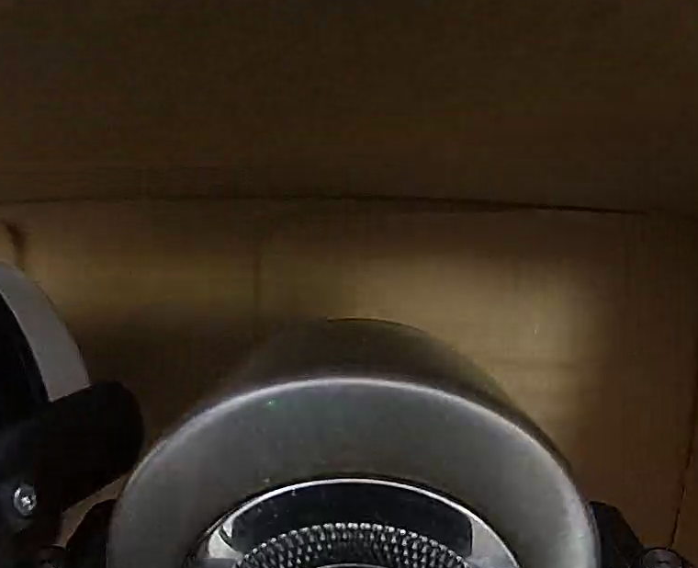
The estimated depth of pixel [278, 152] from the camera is 10.1 cm.
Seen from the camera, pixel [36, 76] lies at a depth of 6.3 cm.
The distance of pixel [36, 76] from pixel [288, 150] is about 4.7 cm.
